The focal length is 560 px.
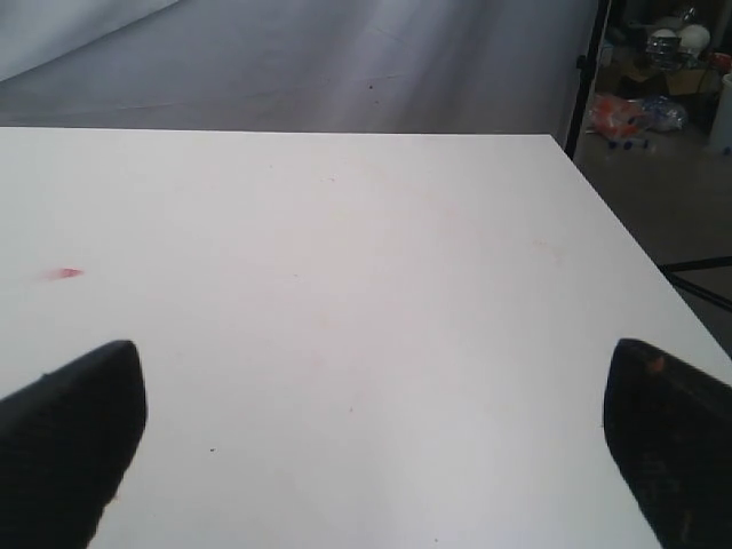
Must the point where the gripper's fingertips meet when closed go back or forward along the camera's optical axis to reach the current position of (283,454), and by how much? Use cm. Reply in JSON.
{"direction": "forward", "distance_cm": 19.4}

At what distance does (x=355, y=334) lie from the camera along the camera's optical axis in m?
0.396

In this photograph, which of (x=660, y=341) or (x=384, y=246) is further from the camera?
(x=384, y=246)

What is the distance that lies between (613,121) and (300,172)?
2.341 m

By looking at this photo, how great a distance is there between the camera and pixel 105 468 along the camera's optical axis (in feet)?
0.348

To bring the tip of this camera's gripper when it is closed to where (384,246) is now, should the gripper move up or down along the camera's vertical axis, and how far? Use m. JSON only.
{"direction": "up", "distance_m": 0.038}

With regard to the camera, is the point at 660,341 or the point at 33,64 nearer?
the point at 660,341

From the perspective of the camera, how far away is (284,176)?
0.586 m

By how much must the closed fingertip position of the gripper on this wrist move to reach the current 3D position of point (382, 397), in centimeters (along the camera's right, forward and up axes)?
(0.9, 23.1, -5.7)

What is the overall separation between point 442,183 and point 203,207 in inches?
9.50

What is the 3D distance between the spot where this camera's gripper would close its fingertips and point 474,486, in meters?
0.213

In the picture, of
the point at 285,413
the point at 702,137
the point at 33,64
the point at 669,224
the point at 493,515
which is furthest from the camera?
the point at 702,137

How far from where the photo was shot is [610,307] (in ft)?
1.419

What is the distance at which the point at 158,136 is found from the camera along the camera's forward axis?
2.147ft

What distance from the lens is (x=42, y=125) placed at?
1.133 meters

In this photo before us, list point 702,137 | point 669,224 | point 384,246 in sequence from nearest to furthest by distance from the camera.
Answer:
1. point 384,246
2. point 669,224
3. point 702,137

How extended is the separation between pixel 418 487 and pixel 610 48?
9.859 feet

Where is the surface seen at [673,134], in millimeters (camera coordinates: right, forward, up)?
(1445, 2674, 549)

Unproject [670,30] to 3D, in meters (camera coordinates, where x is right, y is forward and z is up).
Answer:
(1.580, 2.946, 1.144)

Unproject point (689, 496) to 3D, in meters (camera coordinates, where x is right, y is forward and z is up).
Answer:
(0.053, 0.093, -0.040)

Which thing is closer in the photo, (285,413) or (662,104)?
(285,413)

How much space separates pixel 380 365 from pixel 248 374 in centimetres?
8.5

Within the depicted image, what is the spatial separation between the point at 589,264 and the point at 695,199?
1991 millimetres

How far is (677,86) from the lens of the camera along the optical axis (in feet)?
9.006

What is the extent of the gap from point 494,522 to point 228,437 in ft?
0.495

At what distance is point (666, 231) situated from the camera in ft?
6.405

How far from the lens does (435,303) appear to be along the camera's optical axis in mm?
427
